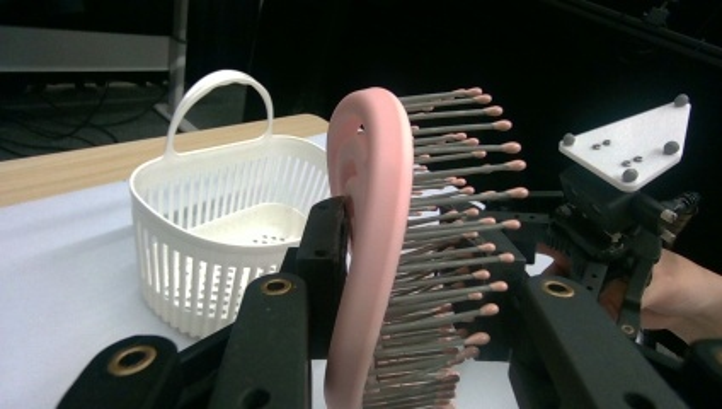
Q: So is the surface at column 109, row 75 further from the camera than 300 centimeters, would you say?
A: No.
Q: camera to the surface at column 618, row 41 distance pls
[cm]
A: Around 101.4 centimeters.
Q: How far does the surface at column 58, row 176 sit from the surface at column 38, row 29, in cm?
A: Around 135.5 centimeters.
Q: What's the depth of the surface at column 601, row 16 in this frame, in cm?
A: Around 100.6 centimeters.
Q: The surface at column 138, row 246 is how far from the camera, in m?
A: Around 0.230 meters.
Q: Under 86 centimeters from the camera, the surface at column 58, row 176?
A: Yes.
